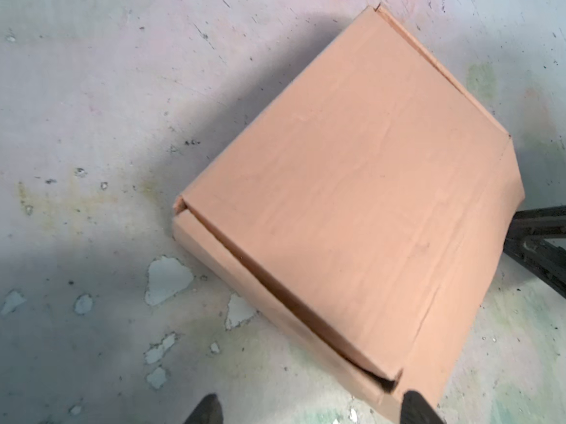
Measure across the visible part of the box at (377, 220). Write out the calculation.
Real size: about 13.8 cm
Edges: (265, 109), (474, 316)
Size in the image = sqrt((474 - 265)^2 + (316 - 109)^2) = 294 px
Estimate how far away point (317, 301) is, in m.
0.122
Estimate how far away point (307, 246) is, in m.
0.128
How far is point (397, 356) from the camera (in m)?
0.129
